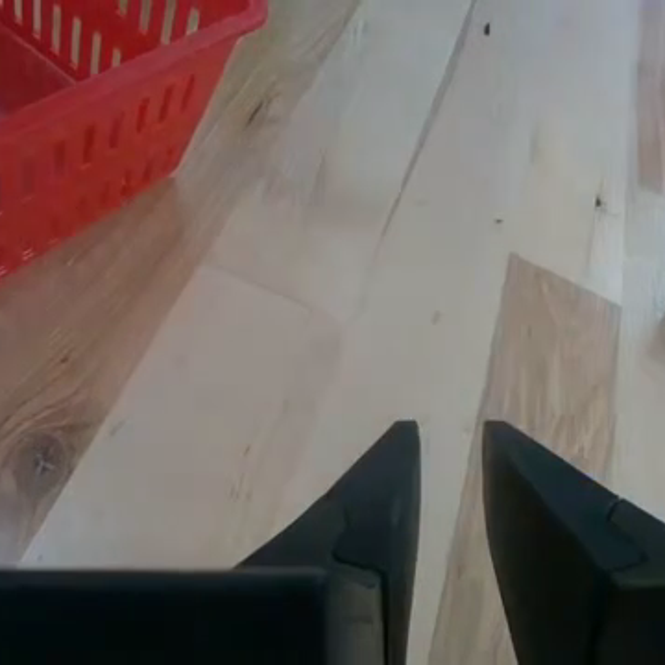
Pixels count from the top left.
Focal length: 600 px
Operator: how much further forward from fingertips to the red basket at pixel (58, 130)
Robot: Still 14 mm.
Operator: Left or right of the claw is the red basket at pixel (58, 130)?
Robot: Hmm, left.
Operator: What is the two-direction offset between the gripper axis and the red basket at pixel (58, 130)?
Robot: Move 71 mm left and 54 mm up.
